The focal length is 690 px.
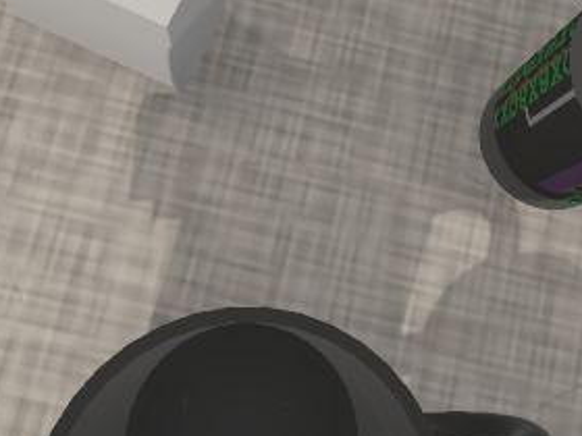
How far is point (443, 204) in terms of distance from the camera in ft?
0.78

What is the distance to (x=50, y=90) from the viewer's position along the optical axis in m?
0.23

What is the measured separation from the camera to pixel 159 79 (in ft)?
0.77

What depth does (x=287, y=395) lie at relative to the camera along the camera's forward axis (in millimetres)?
219

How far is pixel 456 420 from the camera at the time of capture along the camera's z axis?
195 millimetres

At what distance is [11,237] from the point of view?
22.5cm

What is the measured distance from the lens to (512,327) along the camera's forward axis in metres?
0.23

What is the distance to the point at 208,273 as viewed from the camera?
8.95 inches
